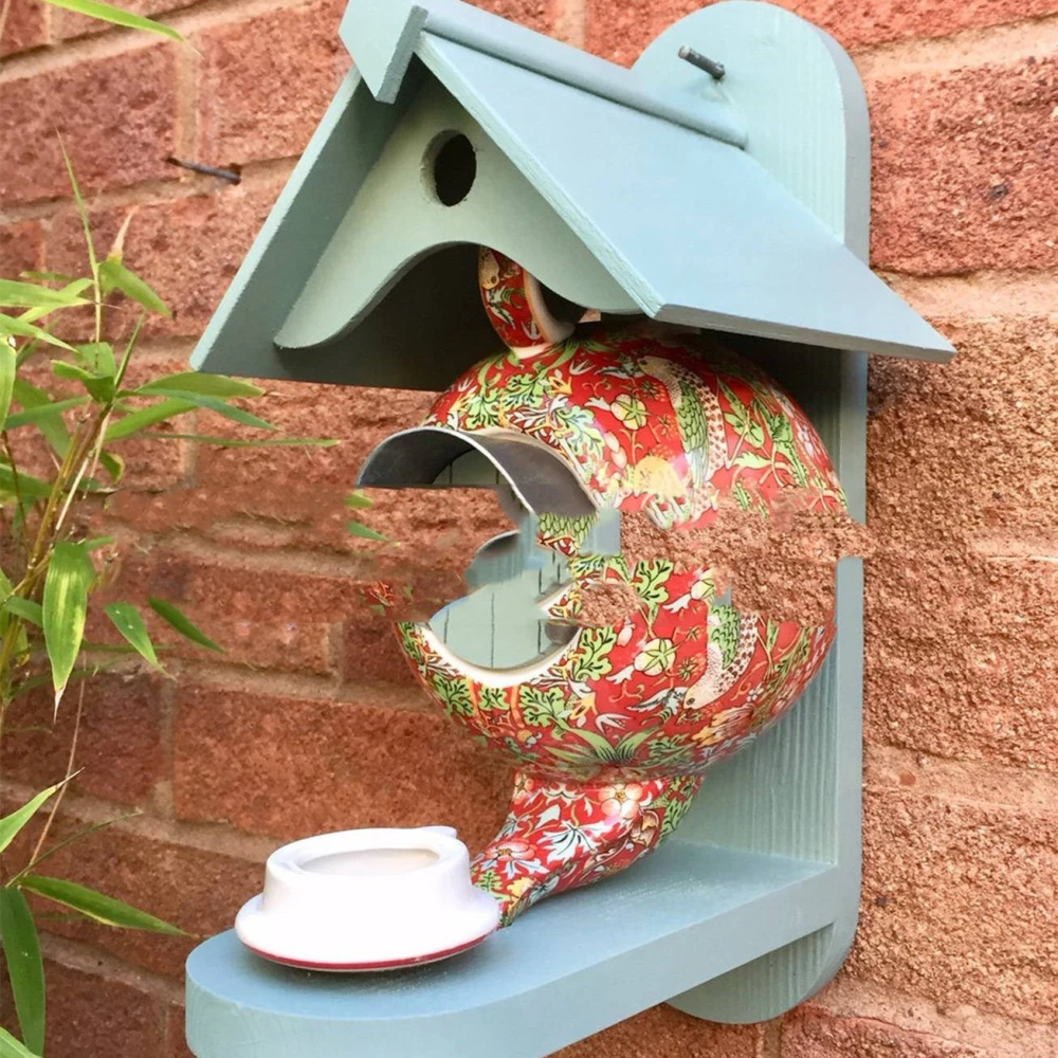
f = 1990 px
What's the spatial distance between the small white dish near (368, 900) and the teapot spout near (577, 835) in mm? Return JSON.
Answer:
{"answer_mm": 102}
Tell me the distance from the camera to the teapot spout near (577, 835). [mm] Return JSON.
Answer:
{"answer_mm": 675}
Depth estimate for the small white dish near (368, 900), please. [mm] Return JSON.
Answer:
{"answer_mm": 597}
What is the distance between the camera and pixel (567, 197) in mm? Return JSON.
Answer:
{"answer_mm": 601}
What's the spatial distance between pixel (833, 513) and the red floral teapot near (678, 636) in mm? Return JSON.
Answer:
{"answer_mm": 81}
